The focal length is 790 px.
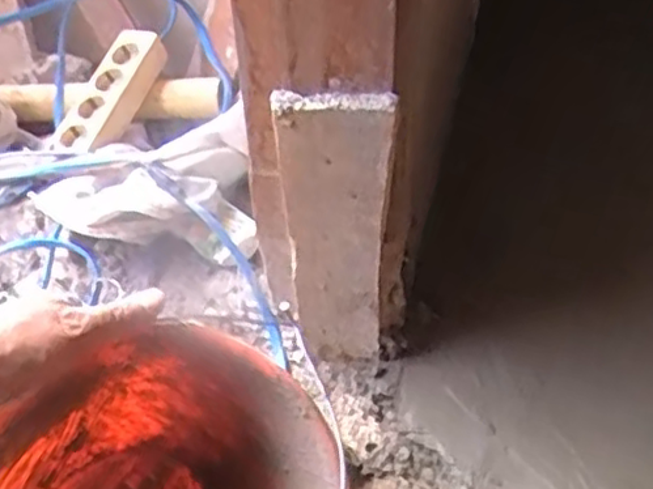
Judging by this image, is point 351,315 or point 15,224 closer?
point 351,315

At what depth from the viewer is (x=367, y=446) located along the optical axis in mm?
708

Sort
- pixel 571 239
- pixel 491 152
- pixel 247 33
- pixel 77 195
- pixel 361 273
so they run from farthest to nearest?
pixel 571 239 > pixel 491 152 > pixel 77 195 > pixel 361 273 > pixel 247 33

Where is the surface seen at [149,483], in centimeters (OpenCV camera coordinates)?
(-14.0, 18.9, 62.5)

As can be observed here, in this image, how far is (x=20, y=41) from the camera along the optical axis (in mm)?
1035

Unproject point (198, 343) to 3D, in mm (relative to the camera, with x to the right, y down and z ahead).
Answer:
(-87, 67, 533)

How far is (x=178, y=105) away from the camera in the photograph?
995mm

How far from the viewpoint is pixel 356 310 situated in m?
0.71

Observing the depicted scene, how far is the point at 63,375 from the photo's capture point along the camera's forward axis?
0.49 m

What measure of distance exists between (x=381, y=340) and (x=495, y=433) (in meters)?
0.13

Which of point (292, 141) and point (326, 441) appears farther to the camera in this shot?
point (292, 141)

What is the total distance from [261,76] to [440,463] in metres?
0.36

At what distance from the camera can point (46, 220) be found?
2.903 ft

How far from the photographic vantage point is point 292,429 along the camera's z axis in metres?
0.54

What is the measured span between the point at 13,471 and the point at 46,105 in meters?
0.59

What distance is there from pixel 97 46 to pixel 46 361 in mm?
654

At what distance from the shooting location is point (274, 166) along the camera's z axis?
0.64m

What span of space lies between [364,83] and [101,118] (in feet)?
1.47

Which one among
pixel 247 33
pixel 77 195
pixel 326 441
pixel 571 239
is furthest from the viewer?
pixel 571 239

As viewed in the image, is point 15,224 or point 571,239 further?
point 571,239

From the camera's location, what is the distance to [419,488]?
671mm

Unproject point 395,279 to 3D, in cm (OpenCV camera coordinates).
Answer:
(6.3, 3.1, 71.0)

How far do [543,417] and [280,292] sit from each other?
0.882 feet
